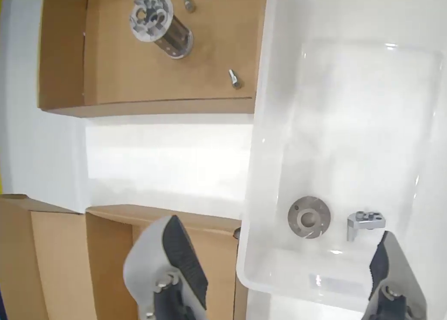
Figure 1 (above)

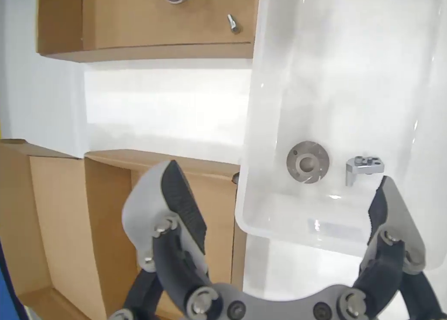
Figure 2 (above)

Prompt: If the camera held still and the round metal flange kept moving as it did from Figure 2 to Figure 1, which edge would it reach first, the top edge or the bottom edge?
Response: the bottom edge

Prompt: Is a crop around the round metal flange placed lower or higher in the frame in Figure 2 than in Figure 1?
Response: higher

